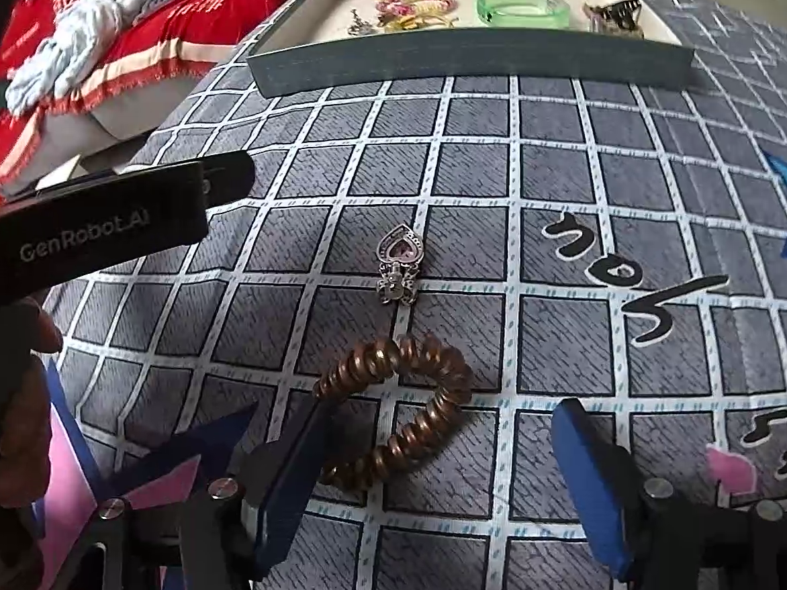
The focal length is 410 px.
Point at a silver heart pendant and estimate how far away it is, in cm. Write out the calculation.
Position in the image: (401, 264)
Edges: (378, 261), (421, 266)
Apparent size = √((421 - 378)² + (266 - 261)²) = 43 px
Real size ≈ 1.7 cm
Distance from the camera = focal length × real size / apparent size = 410 × 1.7 / 43 = 16.2 cm
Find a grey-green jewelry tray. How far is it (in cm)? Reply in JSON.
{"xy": [471, 60], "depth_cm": 22.0}
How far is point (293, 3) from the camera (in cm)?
26.8
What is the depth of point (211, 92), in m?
0.262
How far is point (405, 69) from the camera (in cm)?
22.8
